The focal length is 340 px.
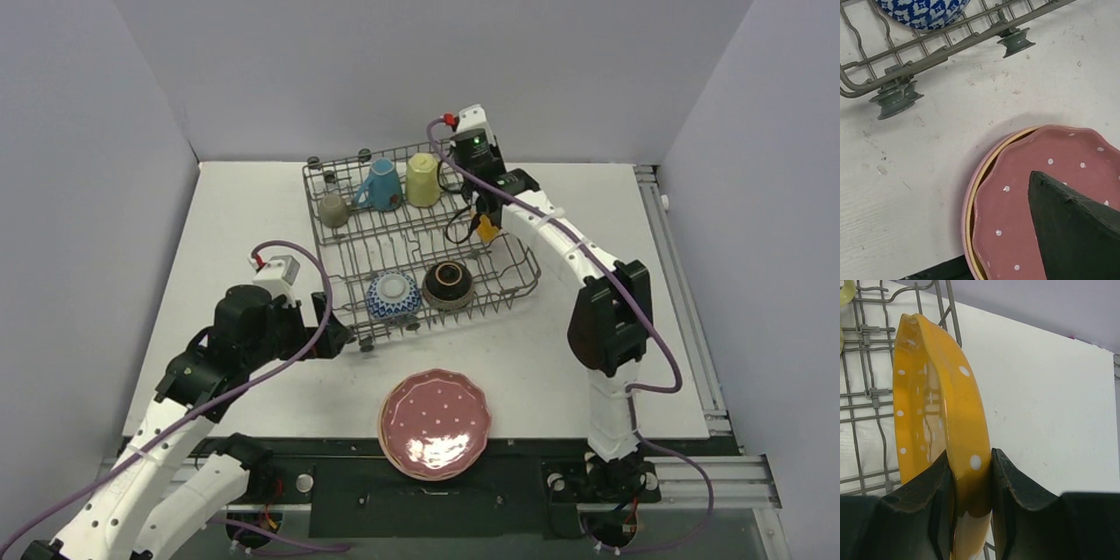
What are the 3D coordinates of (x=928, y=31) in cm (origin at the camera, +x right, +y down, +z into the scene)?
(-5.3, -10.9, 33.7)

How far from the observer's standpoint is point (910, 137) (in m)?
0.330

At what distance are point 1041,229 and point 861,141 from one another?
22.0 centimetres

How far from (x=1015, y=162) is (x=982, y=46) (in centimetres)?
12.9

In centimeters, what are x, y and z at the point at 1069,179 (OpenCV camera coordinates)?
(9.5, 4.2, 38.1)

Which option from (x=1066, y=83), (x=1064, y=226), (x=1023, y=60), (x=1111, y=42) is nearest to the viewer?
(x=1064, y=226)

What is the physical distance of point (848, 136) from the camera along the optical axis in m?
0.300

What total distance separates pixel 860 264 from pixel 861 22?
0.225 m

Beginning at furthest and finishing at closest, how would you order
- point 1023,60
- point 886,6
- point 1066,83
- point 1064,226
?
point 1066,83
point 1023,60
point 886,6
point 1064,226

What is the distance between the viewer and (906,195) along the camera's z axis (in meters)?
0.328

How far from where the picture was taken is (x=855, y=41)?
0.302 m

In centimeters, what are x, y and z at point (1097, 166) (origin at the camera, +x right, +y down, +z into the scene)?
(12.6, 2.9, 38.9)

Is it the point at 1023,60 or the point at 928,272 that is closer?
the point at 928,272

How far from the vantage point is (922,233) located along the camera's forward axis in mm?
336

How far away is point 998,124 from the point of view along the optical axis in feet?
1.249

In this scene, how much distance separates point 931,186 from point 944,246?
0.210 ft

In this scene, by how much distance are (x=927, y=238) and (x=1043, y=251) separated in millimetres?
229

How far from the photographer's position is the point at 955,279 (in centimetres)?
35.6

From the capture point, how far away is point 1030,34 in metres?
0.403

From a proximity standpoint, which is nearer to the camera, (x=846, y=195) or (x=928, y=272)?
(x=846, y=195)

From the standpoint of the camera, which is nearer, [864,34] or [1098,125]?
[864,34]

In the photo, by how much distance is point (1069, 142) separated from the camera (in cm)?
37.4

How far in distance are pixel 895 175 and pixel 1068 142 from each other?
0.602 ft
